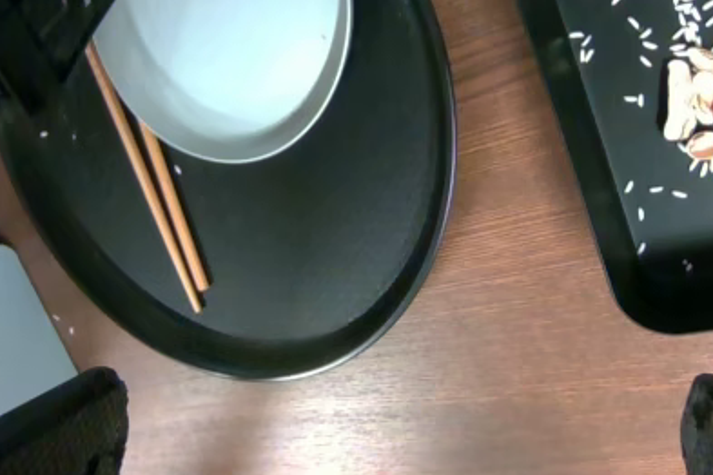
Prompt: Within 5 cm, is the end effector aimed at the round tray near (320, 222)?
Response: no

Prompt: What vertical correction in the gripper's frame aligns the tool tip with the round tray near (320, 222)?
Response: down: 10.1 cm

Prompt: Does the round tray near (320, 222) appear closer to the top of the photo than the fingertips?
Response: yes

